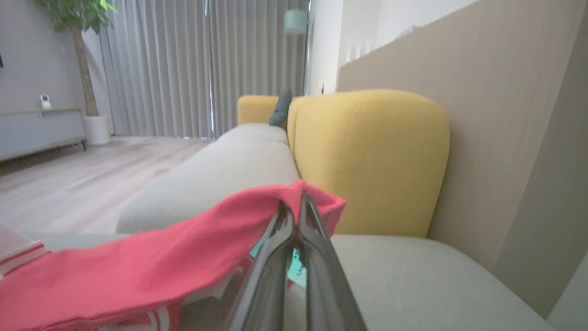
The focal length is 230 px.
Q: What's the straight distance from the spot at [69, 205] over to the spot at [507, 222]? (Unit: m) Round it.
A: 2.0
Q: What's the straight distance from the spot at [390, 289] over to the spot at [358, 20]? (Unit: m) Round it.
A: 1.9
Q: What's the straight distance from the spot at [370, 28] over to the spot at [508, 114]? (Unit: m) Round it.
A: 1.6
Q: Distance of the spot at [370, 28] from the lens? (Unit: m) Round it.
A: 1.6
